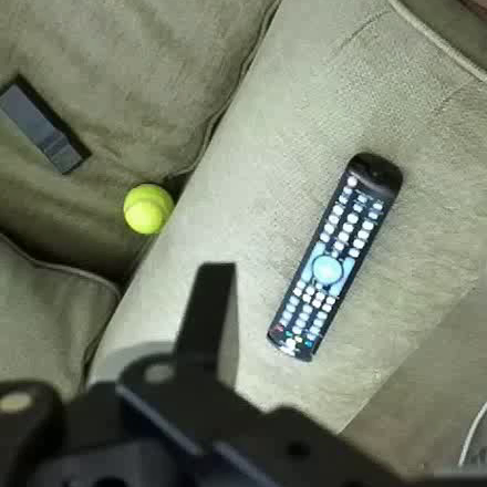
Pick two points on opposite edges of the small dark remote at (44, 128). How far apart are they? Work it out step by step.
Real size ≈ 12.5 cm
Edges: (6, 87), (78, 165)
Size in the image = √((78 - 6)² + (165 - 87)²) = 106 px
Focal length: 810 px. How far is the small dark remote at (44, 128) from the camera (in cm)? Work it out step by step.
Depth = focal length · real size / size in the image = 810 · 12.5 / 106 = 95.5 cm
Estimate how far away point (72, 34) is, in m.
0.954
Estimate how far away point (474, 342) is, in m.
1.560
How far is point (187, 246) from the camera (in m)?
0.828
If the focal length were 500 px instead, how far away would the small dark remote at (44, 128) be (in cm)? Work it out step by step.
Depth = focal length · real size / size in the image = 500 · 12.5 / 106 = 59.0 cm
